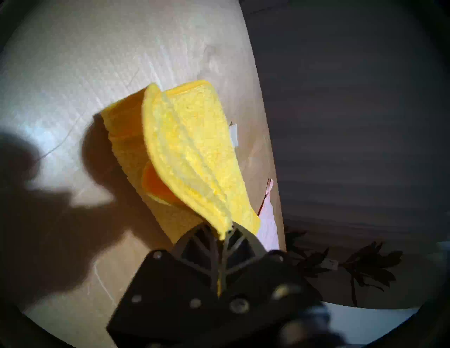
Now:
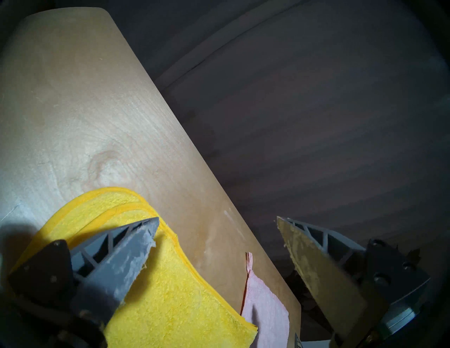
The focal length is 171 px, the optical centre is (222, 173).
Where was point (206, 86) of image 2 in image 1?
[263, 32]
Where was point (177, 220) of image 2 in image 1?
[240, 123]
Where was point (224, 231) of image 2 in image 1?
[261, 152]
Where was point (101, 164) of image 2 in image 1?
[210, 54]
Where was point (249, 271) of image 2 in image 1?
[267, 193]
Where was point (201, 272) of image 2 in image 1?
[244, 170]
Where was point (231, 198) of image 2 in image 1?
hidden
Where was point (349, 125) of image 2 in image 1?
[380, 112]
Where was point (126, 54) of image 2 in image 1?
out of view
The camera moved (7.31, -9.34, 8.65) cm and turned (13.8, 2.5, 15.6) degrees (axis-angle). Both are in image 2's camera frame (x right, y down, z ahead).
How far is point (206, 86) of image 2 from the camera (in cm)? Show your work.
Same point in image 1: (263, 32)
Lens distortion: too large to triangulate
Depth: about 79.4 cm
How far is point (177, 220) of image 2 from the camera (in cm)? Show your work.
Same point in image 1: (240, 123)
Lens distortion: small
With the camera's turn undone = (240, 123) rotated by (-13.8, -2.5, -15.6) degrees = (224, 163)
Disparity in y = 163 - 220 = -57 px
Pixels from centre = 163 - 173 = -10 px
Depth = (focal length * move down - pixels from centre * move ahead) / disparity = (171 * (-9.34) - (-10) * 8.65) / (-57) = (-1597.14 - (-86.5)) / (-57) = -1510.64 / (-57) = 26.5 cm
